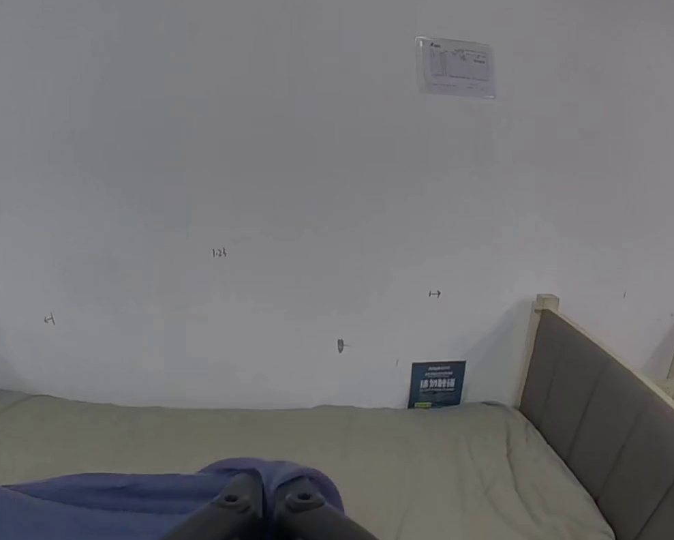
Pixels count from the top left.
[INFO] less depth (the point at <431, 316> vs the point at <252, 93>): The point at <252, 93>.
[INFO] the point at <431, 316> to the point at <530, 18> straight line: 0.958 meters.
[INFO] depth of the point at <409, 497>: 0.733 meters.
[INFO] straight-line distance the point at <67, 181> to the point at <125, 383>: 0.680 meters.
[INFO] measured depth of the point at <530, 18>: 0.929 meters.
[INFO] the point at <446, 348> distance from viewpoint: 1.131 meters.
